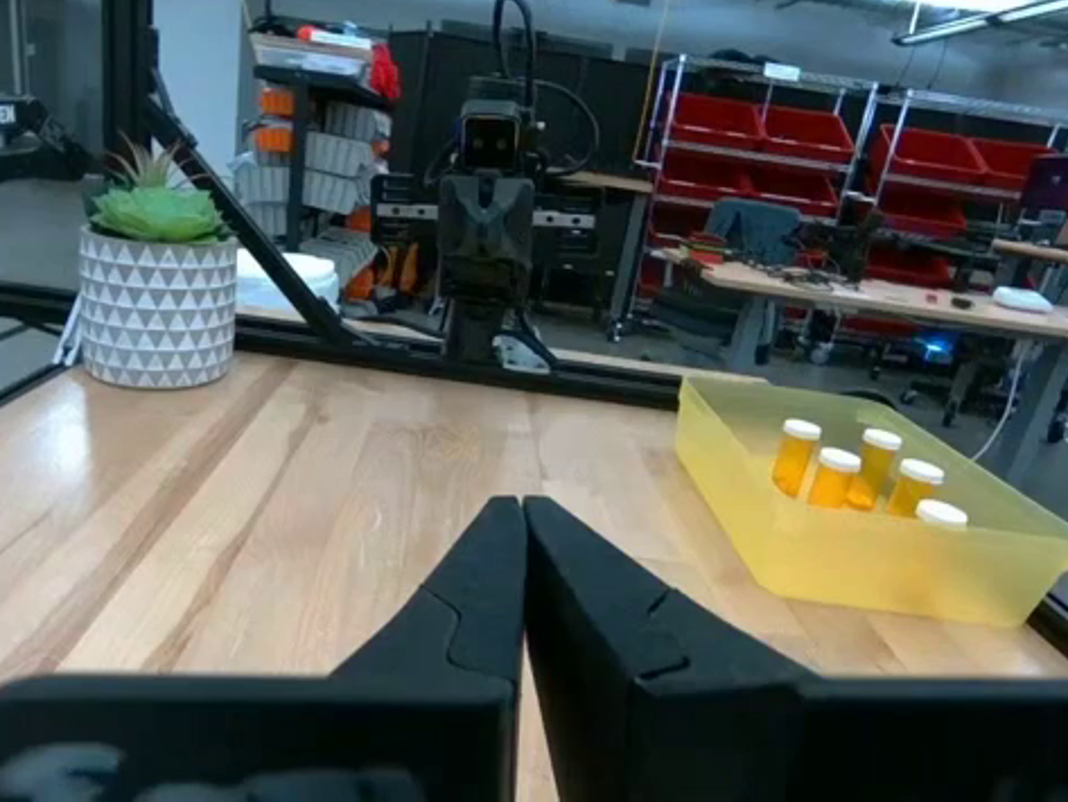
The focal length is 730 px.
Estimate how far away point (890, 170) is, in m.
4.13
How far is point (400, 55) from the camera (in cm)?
327.7
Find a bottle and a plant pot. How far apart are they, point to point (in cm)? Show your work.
Bottle: pixel (800, 432), depth ≈ 56.2 cm
Plant pot: pixel (159, 285), depth ≈ 59.2 cm
Gap in the image plane ≈ 51.9 cm
Depth gap = 59.2 - 56.2 = 3.0 cm
Distance = √(gap in the image plane² + depth gap²) = √(51.9² + 3.0²) = 52.0 cm
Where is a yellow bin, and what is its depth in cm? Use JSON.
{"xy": [852, 556], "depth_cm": 43.3}
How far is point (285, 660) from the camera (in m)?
0.34
